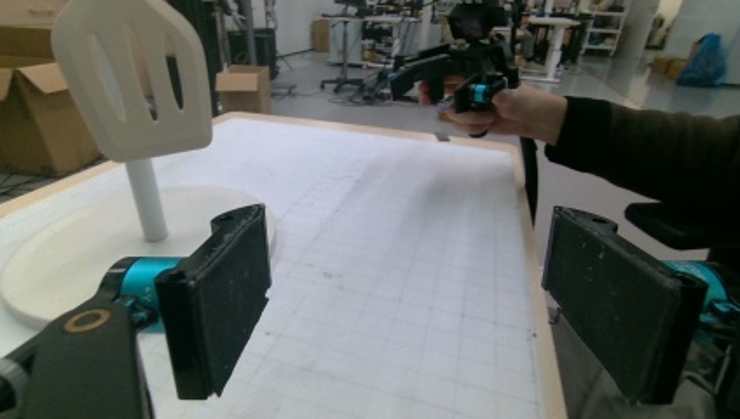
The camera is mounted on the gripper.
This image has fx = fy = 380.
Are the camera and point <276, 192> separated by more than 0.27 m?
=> Yes
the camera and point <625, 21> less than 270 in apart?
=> Yes
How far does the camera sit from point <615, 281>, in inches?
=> Its depth is about 3.0 in.
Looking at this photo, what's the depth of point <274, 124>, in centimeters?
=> It's 67.4 cm away.
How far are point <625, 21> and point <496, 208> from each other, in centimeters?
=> They're about 596.0 cm apart.
